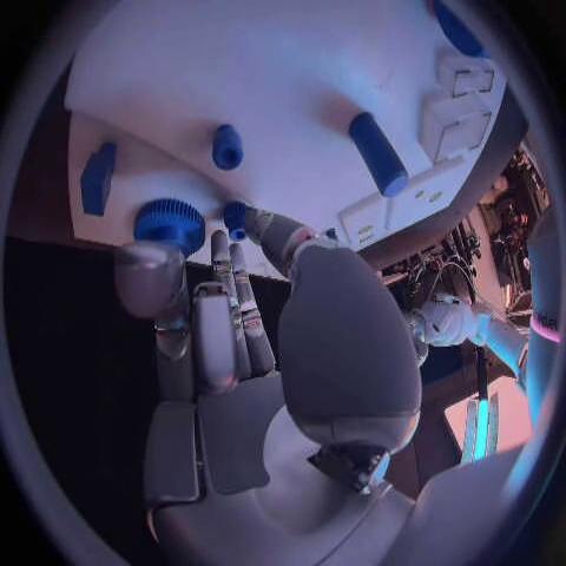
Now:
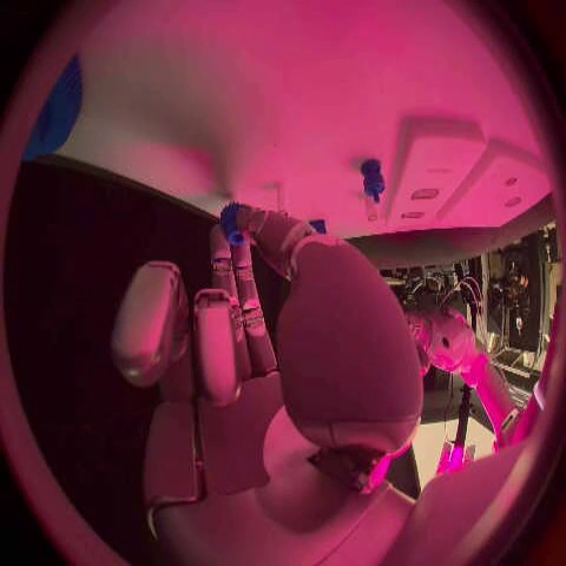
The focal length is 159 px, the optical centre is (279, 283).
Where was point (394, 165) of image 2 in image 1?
[342, 226]
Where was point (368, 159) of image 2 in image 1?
[328, 229]
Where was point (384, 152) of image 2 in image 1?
[334, 224]
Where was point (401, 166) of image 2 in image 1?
[344, 227]
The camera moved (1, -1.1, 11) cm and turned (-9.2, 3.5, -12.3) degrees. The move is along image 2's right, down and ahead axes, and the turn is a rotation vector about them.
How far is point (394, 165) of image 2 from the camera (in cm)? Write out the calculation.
In image 1: (342, 226)
Lens distortion: too large to triangulate
Estimated depth ≈ 7.6 cm
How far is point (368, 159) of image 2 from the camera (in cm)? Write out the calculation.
In image 1: (328, 229)
Lens distortion: too large to triangulate
Estimated depth ≈ 7.8 cm
